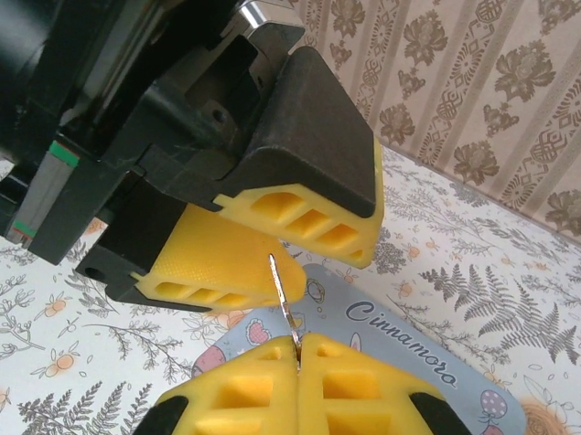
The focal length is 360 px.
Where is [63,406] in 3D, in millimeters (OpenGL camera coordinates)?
(-167, -139, -260)

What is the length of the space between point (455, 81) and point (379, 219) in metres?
0.505

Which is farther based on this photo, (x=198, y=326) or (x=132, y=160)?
(x=198, y=326)

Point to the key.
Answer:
(282,291)

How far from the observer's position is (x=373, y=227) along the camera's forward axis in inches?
3.71

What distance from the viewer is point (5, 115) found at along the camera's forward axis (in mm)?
74

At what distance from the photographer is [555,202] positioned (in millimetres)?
480

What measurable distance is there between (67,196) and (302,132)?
5.4cm

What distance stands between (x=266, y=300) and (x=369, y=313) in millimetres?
144

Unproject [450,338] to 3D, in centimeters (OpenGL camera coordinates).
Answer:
(15.1, -11.4, -33.3)

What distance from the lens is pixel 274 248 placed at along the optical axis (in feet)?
0.467

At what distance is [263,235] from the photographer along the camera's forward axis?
5.56 inches

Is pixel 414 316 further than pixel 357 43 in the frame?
No

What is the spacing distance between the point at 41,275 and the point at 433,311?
38.3 cm

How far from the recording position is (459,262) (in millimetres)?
407

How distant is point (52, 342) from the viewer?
0.965ft

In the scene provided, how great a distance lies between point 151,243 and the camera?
109 mm

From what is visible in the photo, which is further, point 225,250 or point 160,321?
point 160,321
